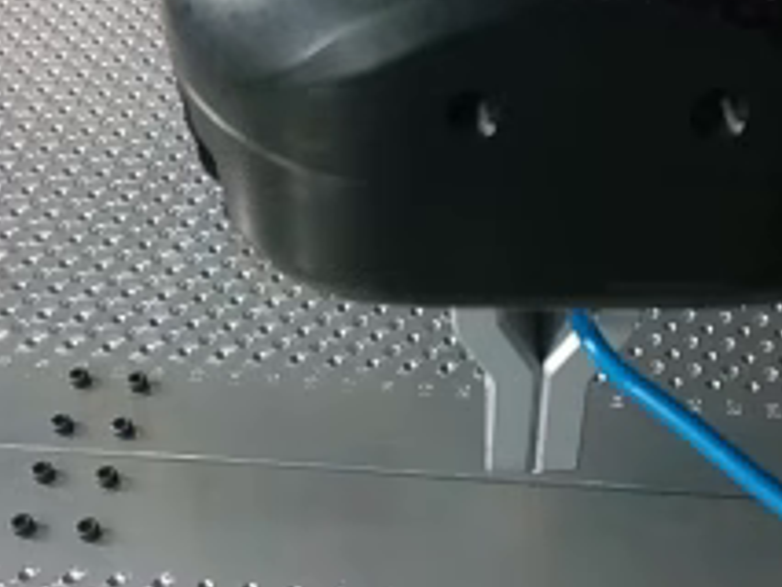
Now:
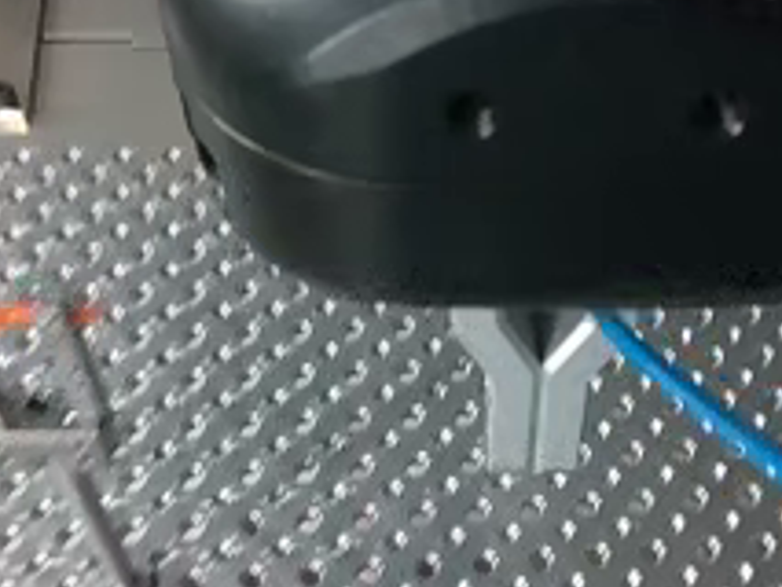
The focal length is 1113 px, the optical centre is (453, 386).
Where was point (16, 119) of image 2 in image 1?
out of view
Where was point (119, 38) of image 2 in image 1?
out of view
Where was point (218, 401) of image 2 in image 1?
out of view
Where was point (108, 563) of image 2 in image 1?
out of view
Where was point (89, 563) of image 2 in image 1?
out of view
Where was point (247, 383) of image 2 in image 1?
out of view
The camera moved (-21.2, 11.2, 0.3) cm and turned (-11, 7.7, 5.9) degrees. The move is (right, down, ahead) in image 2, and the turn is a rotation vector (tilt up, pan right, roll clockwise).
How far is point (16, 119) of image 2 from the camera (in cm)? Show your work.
Same point in image 1: out of view, so can't triangulate
Estimated depth ≈ 46.7 cm
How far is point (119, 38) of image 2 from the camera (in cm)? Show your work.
Same point in image 1: out of view, so can't triangulate
Estimated depth ≈ 49.8 cm
